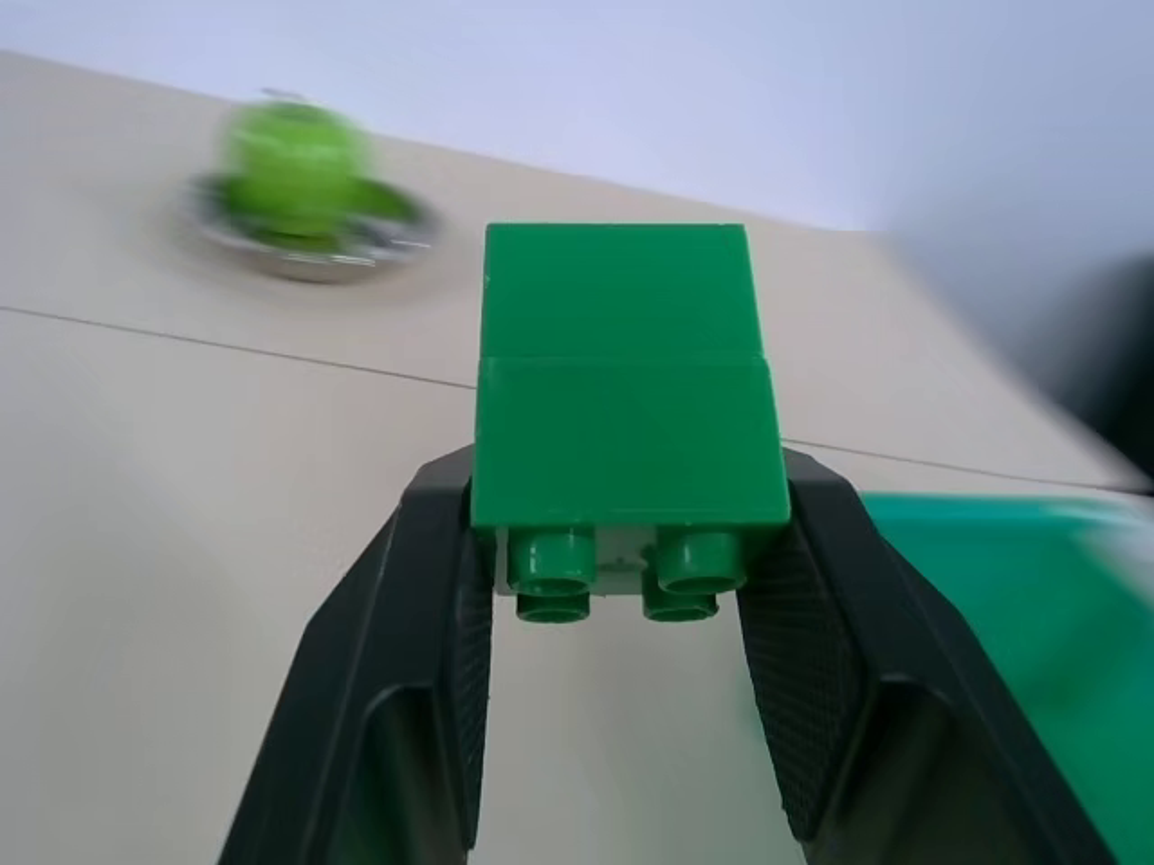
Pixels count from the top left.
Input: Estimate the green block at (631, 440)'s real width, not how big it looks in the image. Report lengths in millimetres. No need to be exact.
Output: About 31 mm across.
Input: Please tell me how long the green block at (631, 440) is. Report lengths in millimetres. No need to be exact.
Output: It's 44 mm long.
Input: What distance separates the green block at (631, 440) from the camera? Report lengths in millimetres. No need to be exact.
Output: Its depth is about 74 mm.
